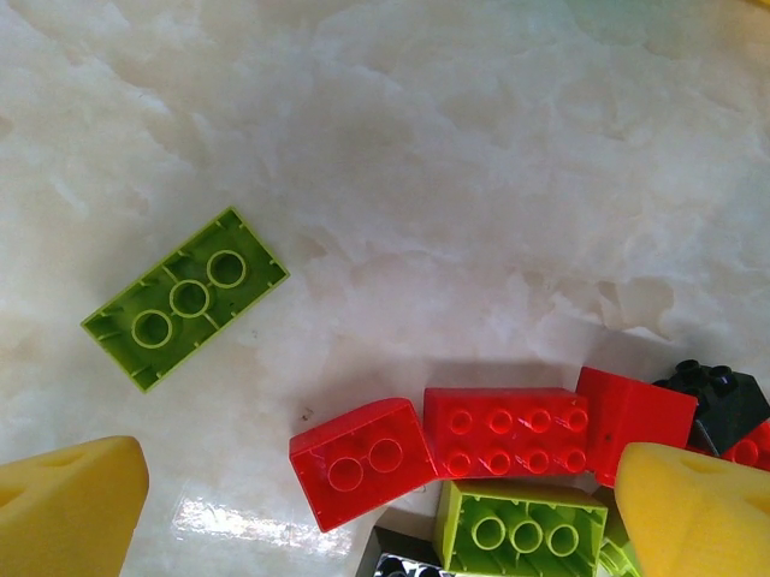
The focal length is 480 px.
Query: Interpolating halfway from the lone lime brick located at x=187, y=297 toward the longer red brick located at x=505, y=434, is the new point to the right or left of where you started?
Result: right
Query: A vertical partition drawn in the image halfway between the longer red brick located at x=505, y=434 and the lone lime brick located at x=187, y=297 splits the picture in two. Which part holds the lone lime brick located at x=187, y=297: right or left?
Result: left
